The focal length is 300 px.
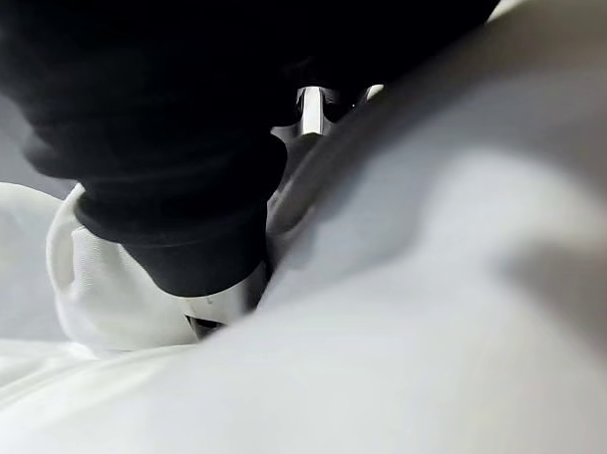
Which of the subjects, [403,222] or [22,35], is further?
[403,222]

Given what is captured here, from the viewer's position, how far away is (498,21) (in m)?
0.068

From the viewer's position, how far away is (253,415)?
5.3 cm

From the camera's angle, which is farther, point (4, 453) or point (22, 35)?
point (4, 453)

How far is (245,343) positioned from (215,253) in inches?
0.82

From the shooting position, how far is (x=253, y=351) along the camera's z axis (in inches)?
2.44

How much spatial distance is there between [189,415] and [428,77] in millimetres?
87

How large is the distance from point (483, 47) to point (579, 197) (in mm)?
37

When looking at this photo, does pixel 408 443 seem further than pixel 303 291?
No

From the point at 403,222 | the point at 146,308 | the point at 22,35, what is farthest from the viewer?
the point at 146,308

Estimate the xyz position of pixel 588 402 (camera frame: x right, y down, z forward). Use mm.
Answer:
(41, 25, 42)

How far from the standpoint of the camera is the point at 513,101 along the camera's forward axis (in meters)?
0.062

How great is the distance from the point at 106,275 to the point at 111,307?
0.43 inches

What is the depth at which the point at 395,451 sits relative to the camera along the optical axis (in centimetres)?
4.3

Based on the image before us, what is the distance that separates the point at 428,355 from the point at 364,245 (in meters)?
0.023

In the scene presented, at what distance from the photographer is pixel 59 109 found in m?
0.040

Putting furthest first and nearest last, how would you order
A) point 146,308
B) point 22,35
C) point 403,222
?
1. point 146,308
2. point 403,222
3. point 22,35

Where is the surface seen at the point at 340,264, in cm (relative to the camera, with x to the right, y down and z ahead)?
(0.8, 0.8, 6.2)

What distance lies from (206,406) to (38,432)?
0.204 feet

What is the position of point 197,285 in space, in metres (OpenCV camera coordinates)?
(-0.026, 0.014, 0.072)

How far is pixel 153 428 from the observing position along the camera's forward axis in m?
0.060

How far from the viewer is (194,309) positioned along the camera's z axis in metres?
0.077

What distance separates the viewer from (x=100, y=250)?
8.2 centimetres
